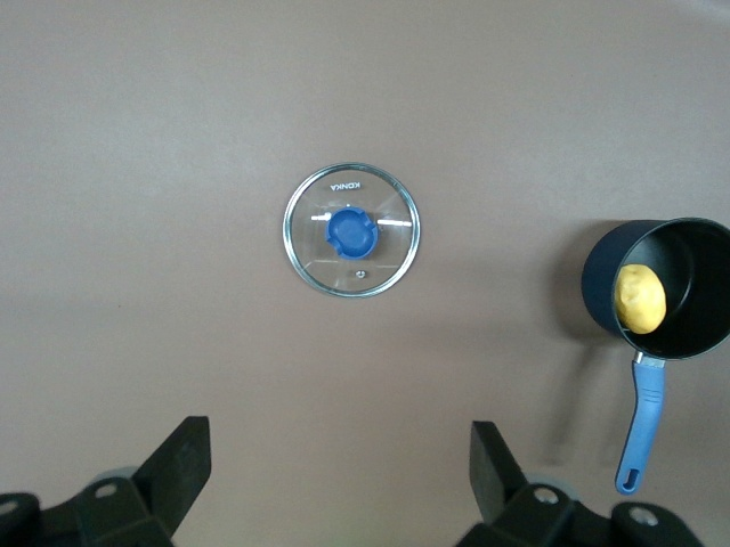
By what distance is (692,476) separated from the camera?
64.7 centimetres

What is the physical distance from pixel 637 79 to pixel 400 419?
0.541 metres

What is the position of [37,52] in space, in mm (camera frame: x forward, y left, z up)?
(523, 394, 269)

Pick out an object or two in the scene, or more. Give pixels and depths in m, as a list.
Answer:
- potato (639, 299): 0.532 m
- pot (698, 285): 0.575 m

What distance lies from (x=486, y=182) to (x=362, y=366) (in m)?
0.293

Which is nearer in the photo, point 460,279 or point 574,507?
point 574,507

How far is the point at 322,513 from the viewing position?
0.636m

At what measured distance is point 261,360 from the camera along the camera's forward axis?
0.596 meters

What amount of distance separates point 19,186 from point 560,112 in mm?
685

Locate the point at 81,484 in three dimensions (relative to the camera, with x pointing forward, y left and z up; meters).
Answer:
(0.615, 0.403, -0.290)

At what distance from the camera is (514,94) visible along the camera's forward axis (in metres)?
0.550

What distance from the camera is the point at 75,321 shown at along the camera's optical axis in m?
0.578

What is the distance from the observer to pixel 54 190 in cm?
55.0

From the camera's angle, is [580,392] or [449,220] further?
[580,392]

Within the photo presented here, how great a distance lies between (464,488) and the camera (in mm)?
638

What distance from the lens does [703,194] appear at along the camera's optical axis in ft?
1.898

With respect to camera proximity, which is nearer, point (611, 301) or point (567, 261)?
point (611, 301)

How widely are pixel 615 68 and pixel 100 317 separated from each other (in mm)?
734
